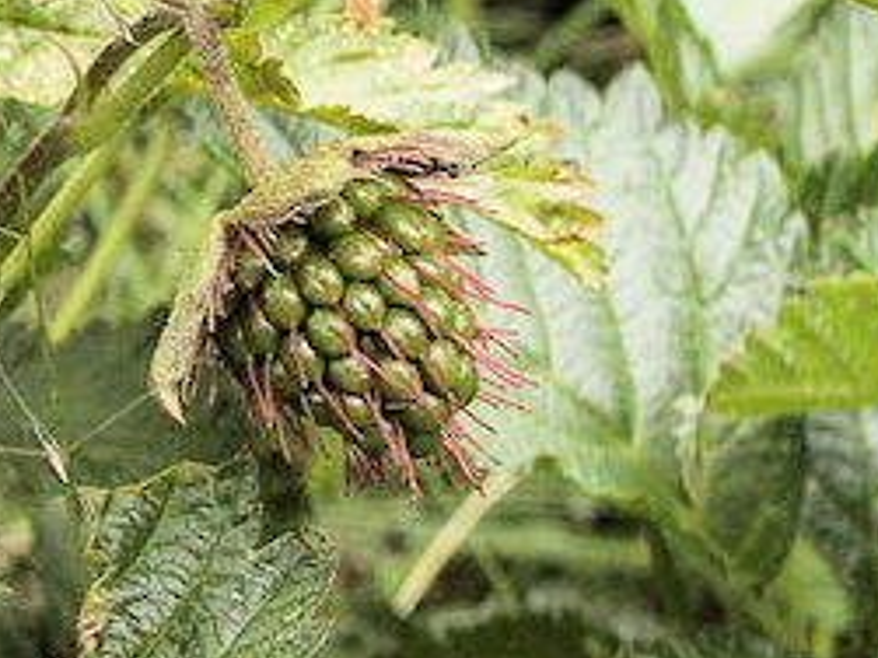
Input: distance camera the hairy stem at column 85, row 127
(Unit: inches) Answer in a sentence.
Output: Relative to the camera, the hairy stem at column 85, row 127 sits at a depth of 9 in.
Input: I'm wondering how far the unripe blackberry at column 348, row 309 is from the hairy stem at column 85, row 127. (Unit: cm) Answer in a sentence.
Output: Taking depth into account, the hairy stem at column 85, row 127 and the unripe blackberry at column 348, row 309 are 3 cm apart.
